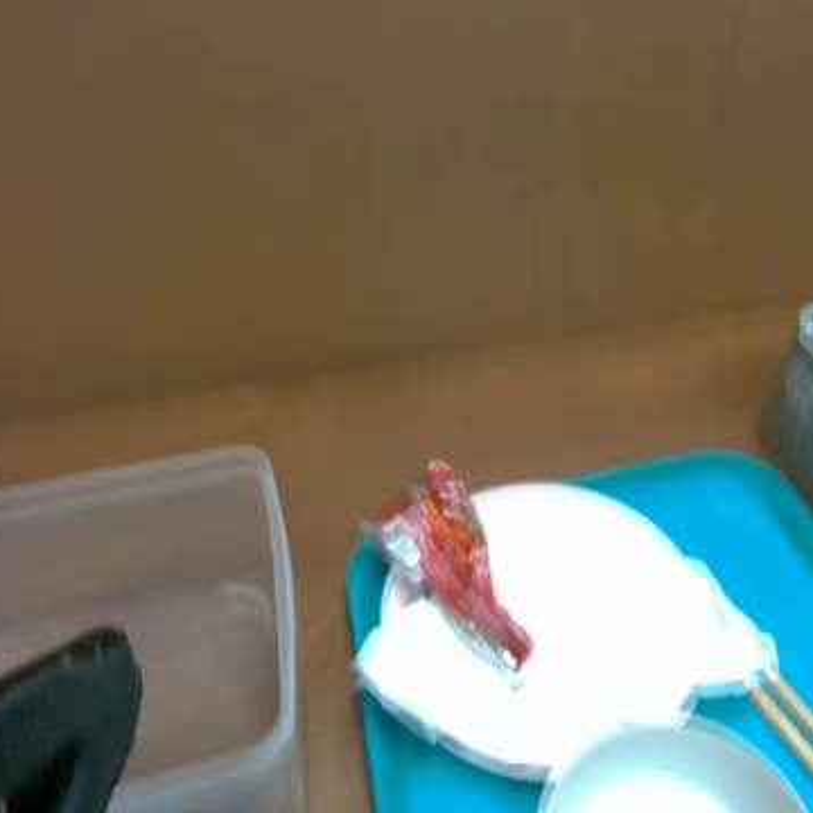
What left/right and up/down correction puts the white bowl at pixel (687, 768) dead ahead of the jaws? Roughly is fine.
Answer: 93 millimetres right and 234 millimetres down
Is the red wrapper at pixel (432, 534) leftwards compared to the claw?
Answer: yes
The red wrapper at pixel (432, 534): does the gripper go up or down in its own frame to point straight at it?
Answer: down
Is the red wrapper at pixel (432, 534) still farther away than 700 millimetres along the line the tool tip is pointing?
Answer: no
